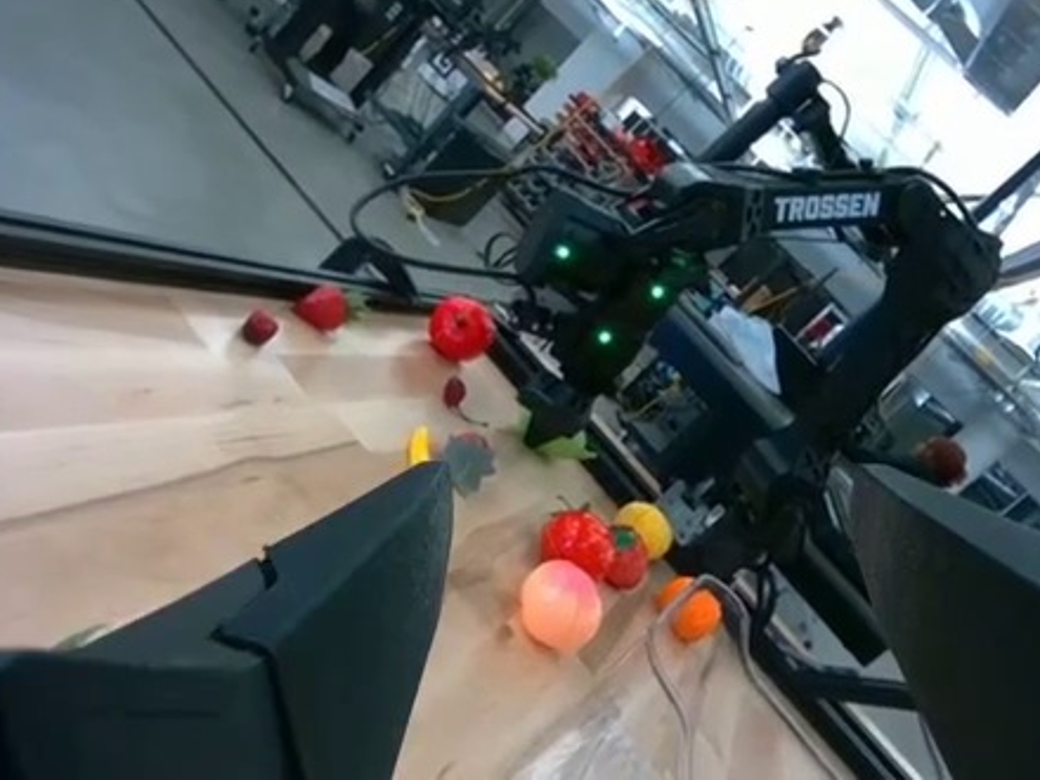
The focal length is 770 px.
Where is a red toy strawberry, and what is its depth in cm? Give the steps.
Location: (629, 566)
Opposite edges: (624, 589), (633, 531)
Size in pixels = √((633 − 624)² + (589 − 531)²) = 59 px
Actual size ≈ 4.3 cm
Depth = focal length × actual size / size in pixels = 770 × 4.3 / 59 = 56.1 cm
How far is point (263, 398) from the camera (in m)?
0.450
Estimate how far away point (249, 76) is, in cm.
317.4
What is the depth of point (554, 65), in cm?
408.3
